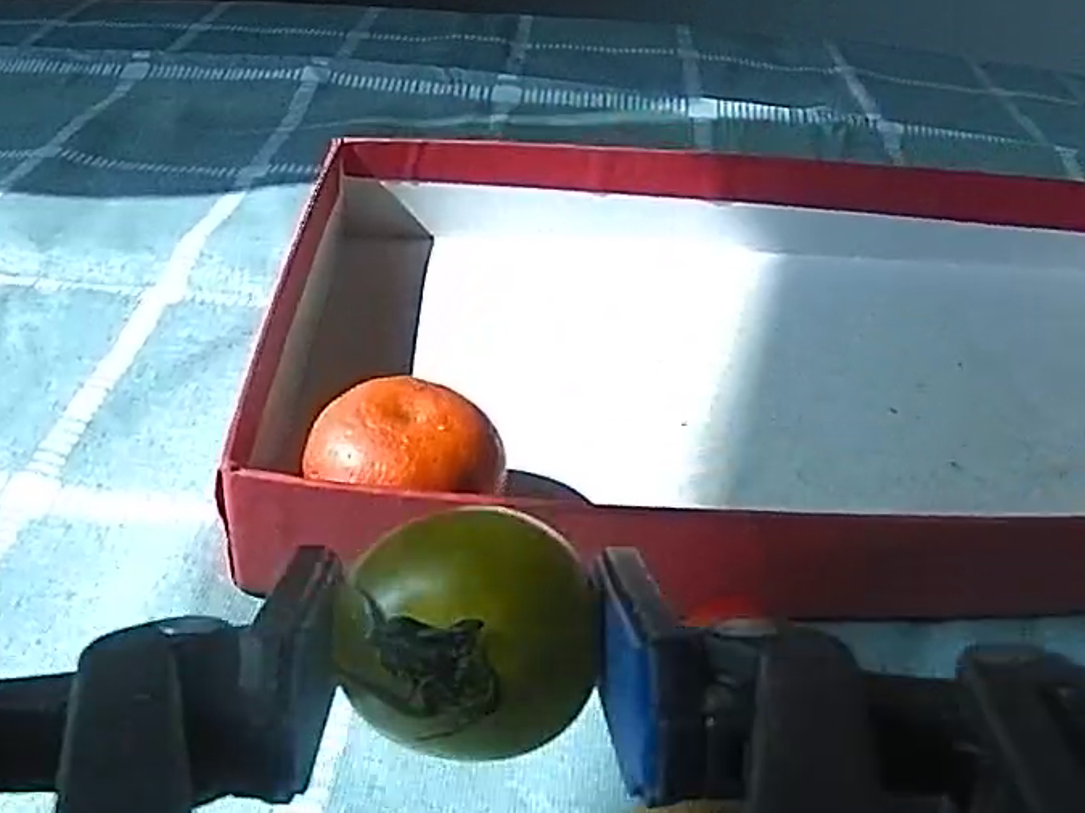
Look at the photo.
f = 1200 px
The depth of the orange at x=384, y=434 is 10.0 in.
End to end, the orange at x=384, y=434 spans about 1.6 in.
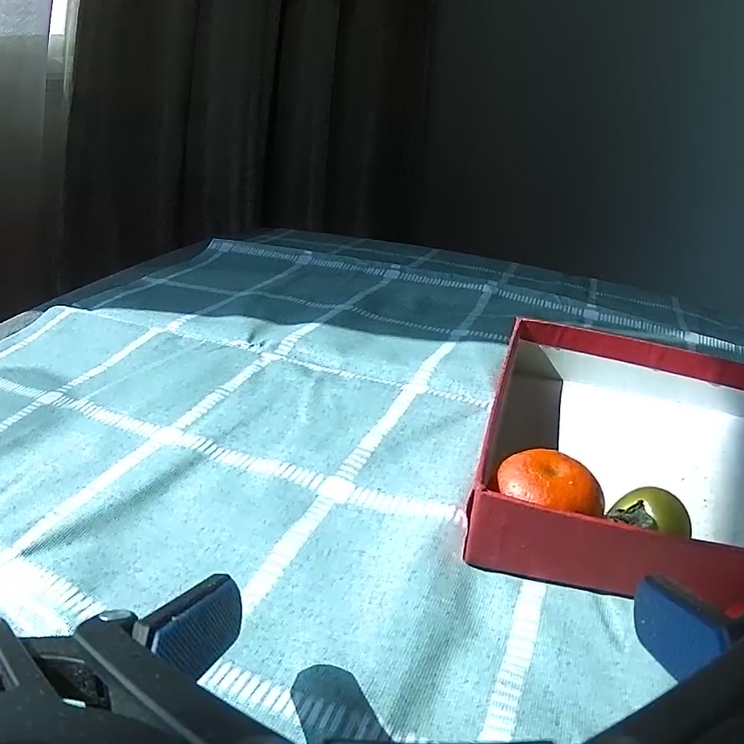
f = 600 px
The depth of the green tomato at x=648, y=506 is 8.0 in.
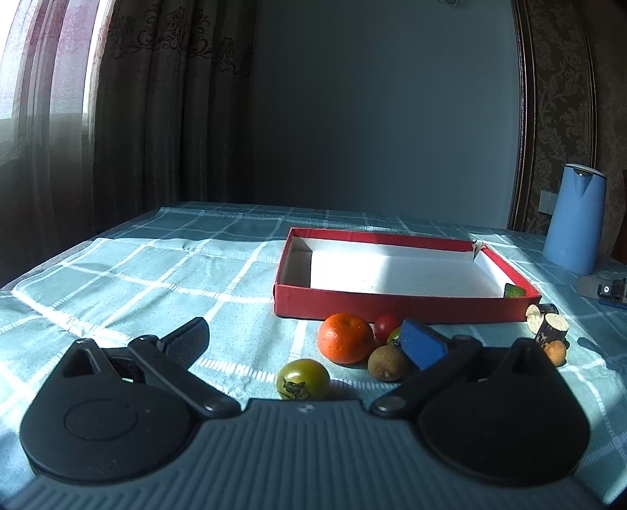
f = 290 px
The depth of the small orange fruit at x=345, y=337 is 8.4 in.
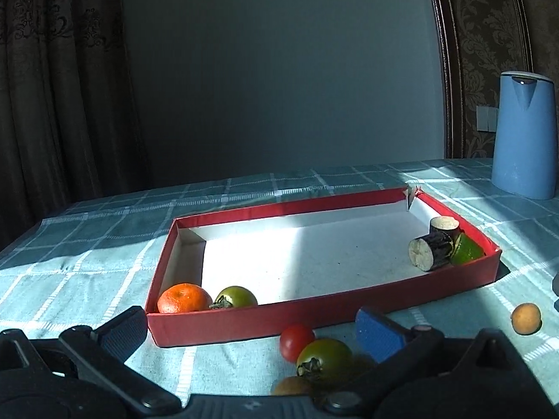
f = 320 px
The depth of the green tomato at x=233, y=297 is 8.9 in.
